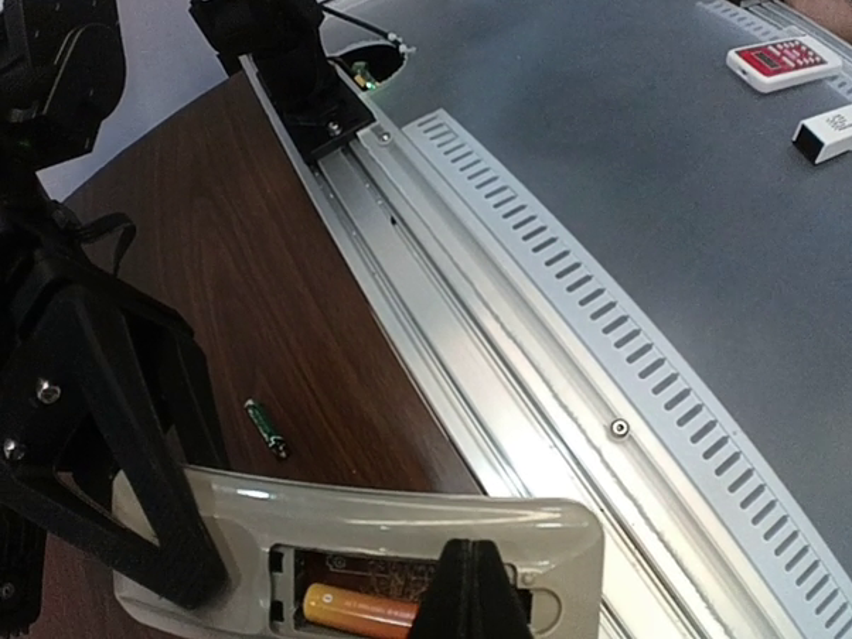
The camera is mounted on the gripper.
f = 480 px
Prompt: Would it be a mistake to describe the orange battery at pixel x=357, y=608 as being to the left of the metal rail at pixel x=566, y=383 in this photo?
Response: No

Prompt: With the picture turned half a revolution, where would the metal rail at pixel x=566, y=383 lie relative to the gripper, right or left?
Response: Left

